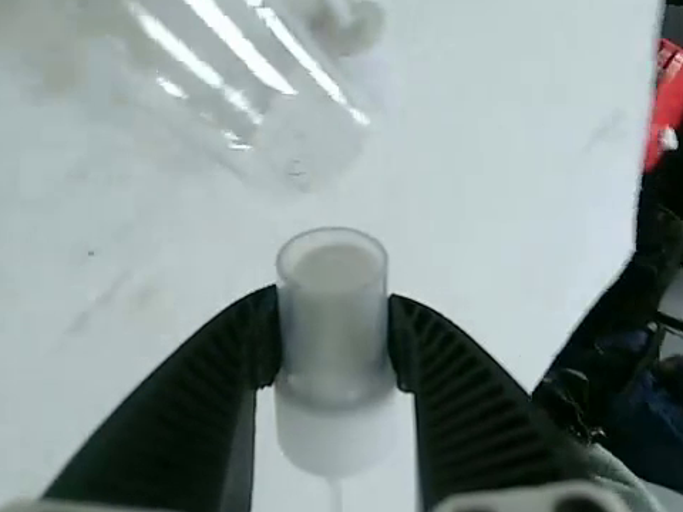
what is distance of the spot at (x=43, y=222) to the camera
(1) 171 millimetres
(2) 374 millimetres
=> 1
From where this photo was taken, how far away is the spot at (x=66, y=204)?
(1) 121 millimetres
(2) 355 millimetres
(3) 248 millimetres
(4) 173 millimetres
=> 4
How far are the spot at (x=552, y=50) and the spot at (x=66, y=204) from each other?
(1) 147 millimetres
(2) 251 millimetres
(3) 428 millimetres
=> 2
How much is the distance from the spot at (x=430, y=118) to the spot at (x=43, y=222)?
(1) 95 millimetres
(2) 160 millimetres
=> 2
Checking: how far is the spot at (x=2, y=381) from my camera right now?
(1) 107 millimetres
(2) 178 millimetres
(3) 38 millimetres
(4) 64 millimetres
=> 2
